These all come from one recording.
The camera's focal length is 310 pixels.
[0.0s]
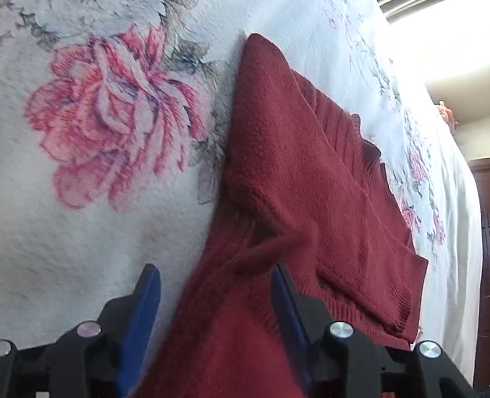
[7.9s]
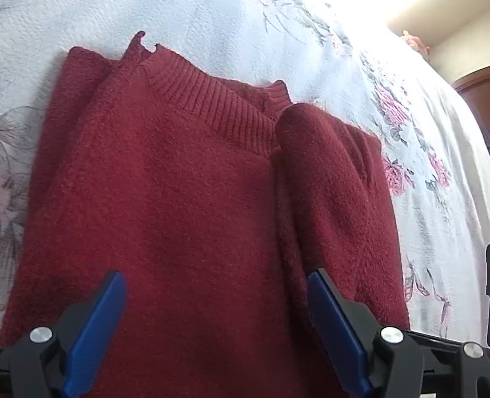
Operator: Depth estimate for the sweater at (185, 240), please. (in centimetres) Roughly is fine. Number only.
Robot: 18
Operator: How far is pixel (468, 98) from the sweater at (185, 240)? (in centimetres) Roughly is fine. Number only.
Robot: 169
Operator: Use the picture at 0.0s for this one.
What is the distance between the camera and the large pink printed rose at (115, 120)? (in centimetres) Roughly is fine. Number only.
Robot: 15
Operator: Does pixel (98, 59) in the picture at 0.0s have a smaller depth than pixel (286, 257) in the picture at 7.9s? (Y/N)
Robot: Y
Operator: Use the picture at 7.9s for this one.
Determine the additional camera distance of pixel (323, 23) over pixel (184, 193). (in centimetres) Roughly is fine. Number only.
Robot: 42
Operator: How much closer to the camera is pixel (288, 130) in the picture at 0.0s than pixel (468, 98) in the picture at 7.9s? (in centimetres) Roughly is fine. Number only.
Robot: 97
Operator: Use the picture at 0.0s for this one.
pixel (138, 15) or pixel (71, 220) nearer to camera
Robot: pixel (71, 220)
